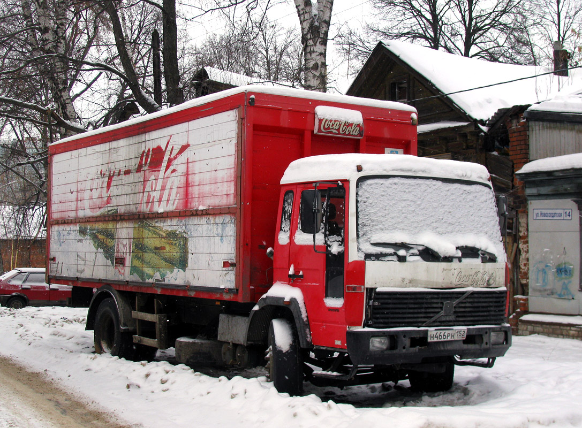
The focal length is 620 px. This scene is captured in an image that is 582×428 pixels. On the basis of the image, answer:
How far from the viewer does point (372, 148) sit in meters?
7.92

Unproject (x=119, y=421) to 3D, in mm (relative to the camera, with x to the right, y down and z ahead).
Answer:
(-1681, 2041, 6129)

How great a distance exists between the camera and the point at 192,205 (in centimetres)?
780

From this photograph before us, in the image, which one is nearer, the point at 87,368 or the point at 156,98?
the point at 87,368

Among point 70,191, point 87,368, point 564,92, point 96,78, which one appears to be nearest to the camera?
point 87,368

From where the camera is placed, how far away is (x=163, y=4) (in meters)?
16.3

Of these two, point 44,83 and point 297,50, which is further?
point 297,50

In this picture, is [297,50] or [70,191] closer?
[70,191]

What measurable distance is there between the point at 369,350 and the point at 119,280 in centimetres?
497

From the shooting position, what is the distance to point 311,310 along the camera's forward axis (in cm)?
612

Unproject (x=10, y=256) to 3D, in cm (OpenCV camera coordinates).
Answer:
(-1800, 274, 4016)

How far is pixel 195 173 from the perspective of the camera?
781cm

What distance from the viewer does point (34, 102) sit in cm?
1959

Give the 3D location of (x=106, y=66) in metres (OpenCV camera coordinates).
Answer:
(-4.68, -3.74, 15.84)

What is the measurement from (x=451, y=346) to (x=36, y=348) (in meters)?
7.65

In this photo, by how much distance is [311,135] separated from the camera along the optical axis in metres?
7.40

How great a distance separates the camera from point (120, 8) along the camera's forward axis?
53.9ft

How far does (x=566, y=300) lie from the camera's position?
11.3 meters

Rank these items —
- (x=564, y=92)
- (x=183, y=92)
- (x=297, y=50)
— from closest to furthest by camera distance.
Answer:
(x=564, y=92)
(x=183, y=92)
(x=297, y=50)

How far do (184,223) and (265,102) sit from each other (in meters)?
1.94

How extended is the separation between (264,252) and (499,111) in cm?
818

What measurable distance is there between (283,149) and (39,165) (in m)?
26.7

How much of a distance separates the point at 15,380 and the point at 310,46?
7928 millimetres
